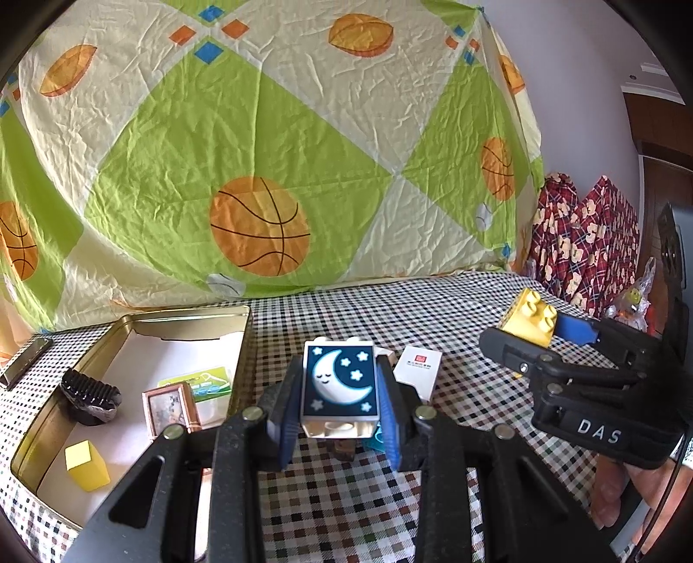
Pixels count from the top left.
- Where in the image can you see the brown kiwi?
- I can't spot any brown kiwi.
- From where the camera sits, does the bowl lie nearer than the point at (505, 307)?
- I can't tell, because I don't see any bowl.
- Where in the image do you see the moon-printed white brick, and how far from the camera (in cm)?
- (339, 383), 10 cm
